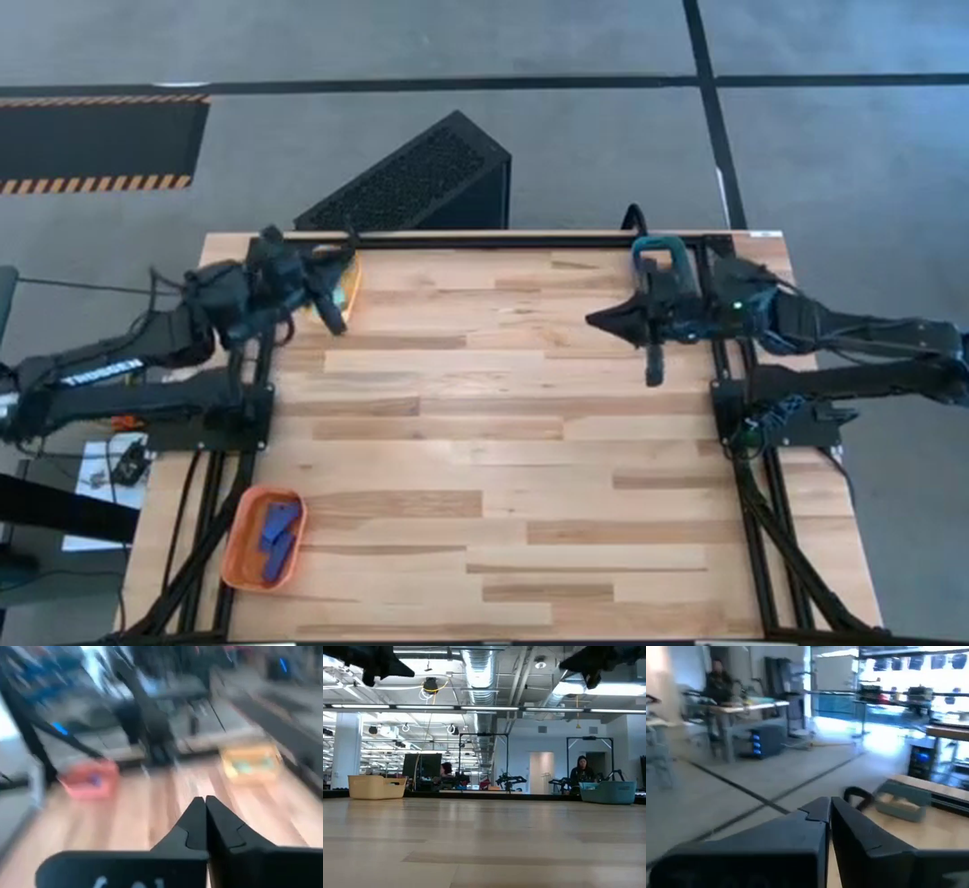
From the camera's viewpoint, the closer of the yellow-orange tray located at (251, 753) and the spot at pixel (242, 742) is the yellow-orange tray located at (251, 753).
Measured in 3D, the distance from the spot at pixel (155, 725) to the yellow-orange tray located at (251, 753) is 30 centimetres.
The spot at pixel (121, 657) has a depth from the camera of 72 centimetres.
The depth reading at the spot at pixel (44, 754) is 71 centimetres.
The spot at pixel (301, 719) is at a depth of 306 centimetres.
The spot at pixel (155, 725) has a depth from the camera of 67 centimetres.
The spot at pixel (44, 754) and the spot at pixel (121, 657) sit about 38 centimetres from each other.
